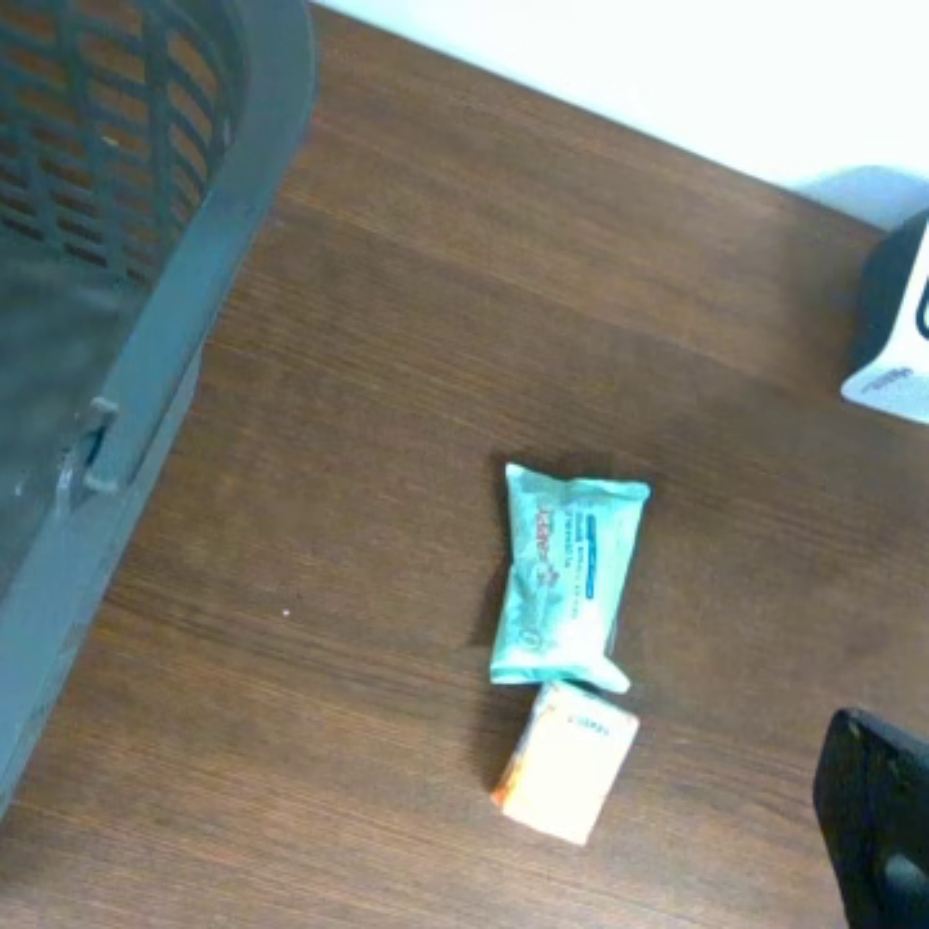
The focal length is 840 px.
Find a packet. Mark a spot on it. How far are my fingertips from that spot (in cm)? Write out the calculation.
Where the fingertips would meet: pixel (401, 764), depth ~ 9.5 cm
Packet: pixel (576, 517), depth ~ 49.1 cm
Forward = object depth - fingertip depth = 49.1 - 9.5 = 39.6 cm
Right of the fingertips ~ 9.9 cm
Down from the fingertips ~ -0.5 cm
Distance = sqrt(forward**2 + right**2 + down**2) = sqrt(39.6**2 + 9.9**2 + (-0.5)**2) = 40.8 cm
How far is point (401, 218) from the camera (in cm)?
54.2
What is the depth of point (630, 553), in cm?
49.8
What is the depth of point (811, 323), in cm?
58.0
